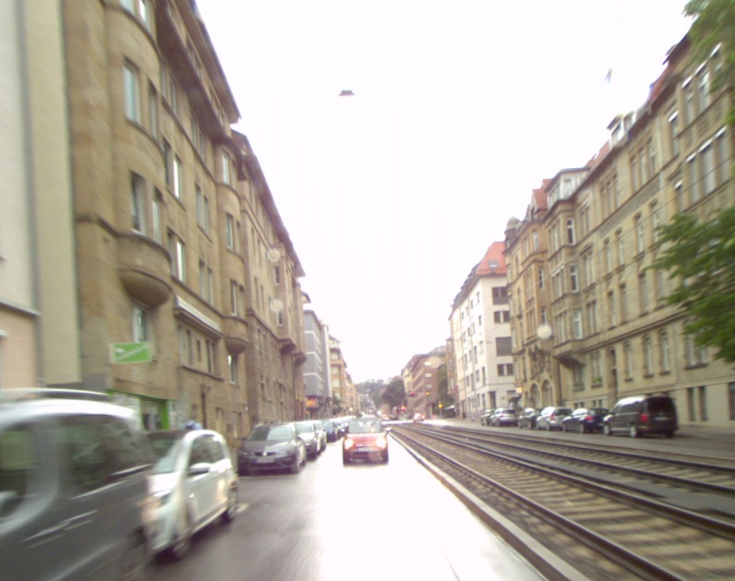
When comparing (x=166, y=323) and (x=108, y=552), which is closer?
(x=108, y=552)

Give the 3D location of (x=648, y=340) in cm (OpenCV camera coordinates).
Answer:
(1647, 303, 3460)

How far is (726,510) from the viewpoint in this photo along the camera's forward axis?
7212mm

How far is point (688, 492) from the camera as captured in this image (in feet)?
30.3

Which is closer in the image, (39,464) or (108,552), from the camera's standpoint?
(39,464)

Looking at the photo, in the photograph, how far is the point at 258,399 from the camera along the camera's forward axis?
3560cm

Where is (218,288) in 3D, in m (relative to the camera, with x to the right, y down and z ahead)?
(-6.98, 0.09, 28.32)

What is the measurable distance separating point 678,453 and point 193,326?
58.0 ft

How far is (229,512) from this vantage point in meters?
8.47

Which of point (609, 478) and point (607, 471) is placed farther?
point (607, 471)

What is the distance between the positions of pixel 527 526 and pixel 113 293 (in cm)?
1314

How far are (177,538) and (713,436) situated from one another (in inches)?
902

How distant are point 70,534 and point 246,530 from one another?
5.31 m

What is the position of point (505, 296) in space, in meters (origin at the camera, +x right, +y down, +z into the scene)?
(18.37, 1.29, 80.37)

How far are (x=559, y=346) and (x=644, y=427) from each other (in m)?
23.2

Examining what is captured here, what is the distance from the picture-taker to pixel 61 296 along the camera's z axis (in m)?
15.5

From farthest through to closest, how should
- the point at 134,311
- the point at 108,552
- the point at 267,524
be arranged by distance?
the point at 134,311 → the point at 267,524 → the point at 108,552

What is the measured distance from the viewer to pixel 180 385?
20950 mm

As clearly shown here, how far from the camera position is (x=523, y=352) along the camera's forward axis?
2416 inches

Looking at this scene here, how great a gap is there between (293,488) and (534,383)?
48.5 metres

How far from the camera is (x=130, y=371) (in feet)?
55.1

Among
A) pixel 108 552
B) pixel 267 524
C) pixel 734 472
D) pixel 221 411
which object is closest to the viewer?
pixel 108 552

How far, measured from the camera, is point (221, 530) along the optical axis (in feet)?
27.6
